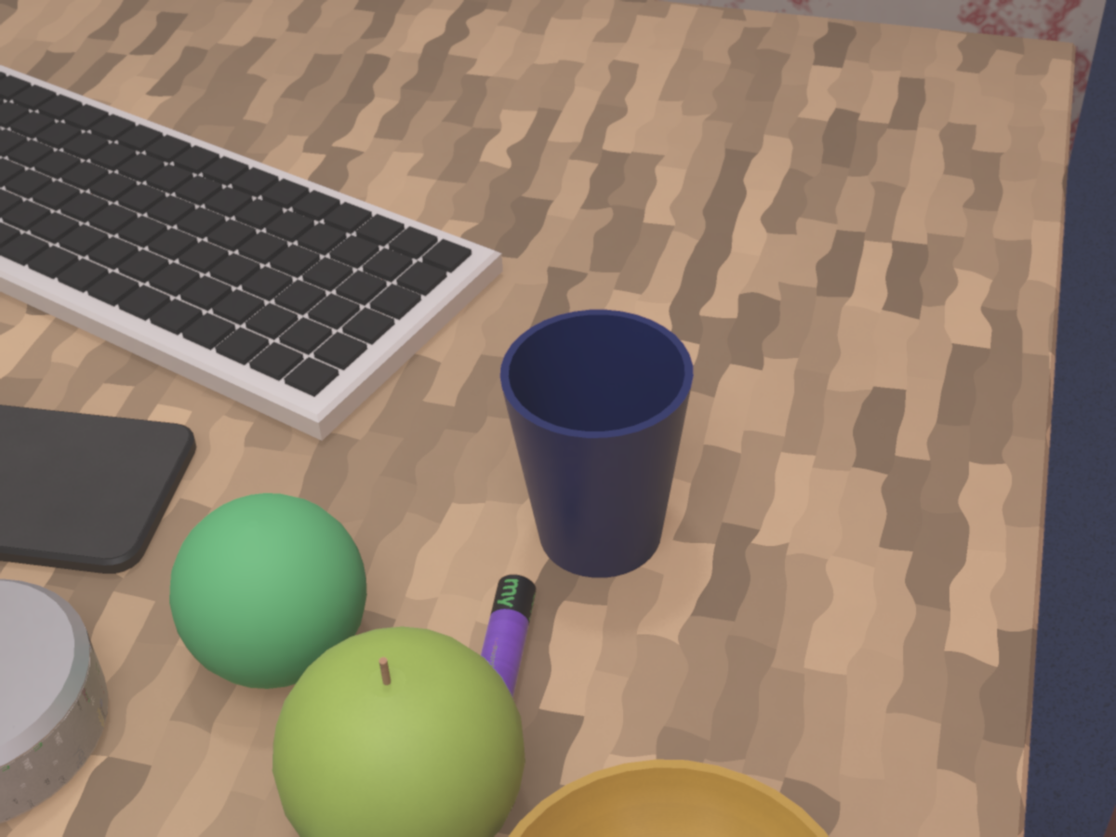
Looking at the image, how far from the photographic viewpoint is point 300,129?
80.4cm

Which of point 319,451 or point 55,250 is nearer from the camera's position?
point 319,451

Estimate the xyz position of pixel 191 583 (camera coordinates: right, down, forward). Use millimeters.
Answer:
(-120, 54, 507)

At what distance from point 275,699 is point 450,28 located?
465 mm

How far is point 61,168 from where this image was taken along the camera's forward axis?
2.477 ft

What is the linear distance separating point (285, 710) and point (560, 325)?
0.567 ft

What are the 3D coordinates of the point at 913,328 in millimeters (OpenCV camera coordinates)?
(154, -39, 672)

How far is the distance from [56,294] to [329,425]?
153 mm

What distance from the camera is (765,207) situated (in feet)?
2.429

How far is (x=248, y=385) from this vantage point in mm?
640

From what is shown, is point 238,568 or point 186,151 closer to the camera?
point 238,568

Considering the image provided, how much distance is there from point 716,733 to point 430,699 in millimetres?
118

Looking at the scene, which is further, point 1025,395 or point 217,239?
point 217,239

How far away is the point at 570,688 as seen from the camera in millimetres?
539

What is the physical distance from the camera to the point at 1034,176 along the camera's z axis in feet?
2.466

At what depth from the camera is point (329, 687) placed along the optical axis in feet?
1.500

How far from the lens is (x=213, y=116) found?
2.679ft

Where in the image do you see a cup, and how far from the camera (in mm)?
(598, 473), 526 mm

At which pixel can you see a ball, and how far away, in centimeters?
(266, 589), 49.9 centimeters
